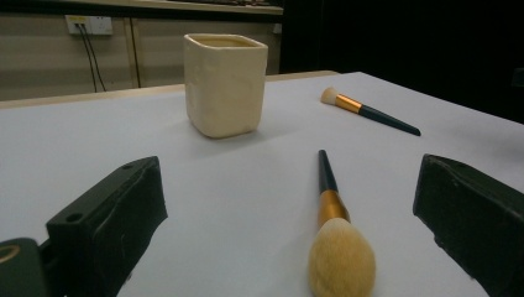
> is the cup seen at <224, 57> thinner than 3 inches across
no
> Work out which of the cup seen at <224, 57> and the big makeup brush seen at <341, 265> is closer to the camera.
big makeup brush
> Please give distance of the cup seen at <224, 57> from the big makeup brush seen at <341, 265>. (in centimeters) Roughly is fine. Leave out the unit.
22
